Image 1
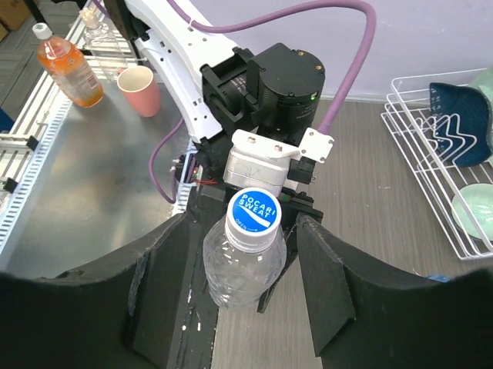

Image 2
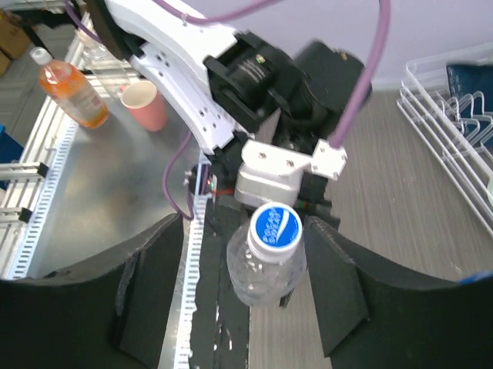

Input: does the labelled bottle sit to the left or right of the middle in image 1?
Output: left
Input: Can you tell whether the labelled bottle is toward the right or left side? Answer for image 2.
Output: left
